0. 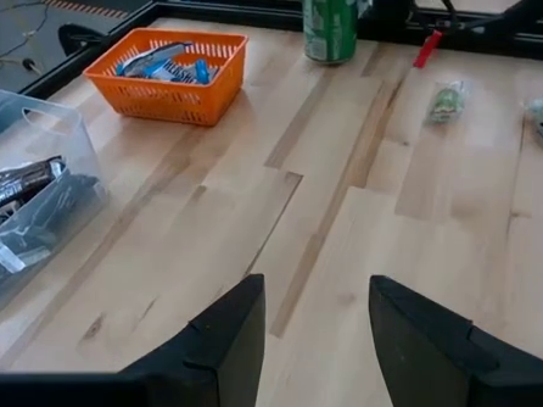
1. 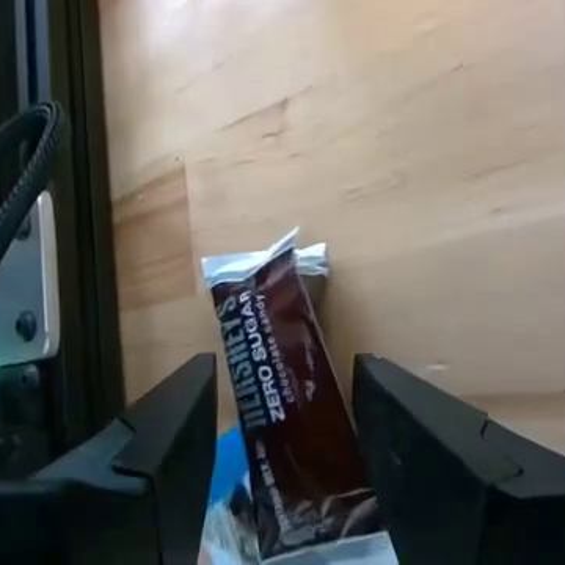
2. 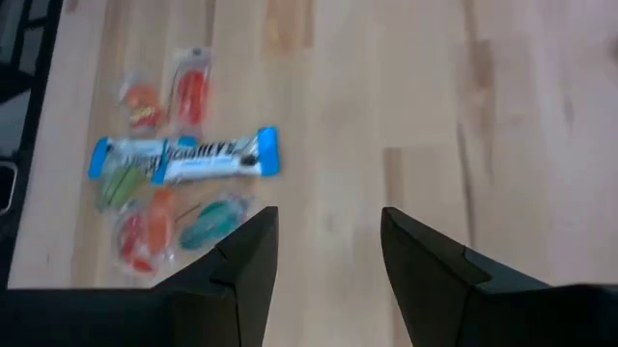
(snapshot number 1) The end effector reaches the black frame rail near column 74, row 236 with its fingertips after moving 6.1 centimetres left, 1.7 centimetres up and 5.3 centimetres forward.
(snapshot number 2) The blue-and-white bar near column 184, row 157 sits 14.4 centimetres from the gripper's fingertips.
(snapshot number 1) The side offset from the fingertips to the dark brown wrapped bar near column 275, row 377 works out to 0.3 centimetres left.
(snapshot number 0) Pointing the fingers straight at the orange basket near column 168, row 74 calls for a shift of 13.2 centimetres left and 6.0 centimetres up.
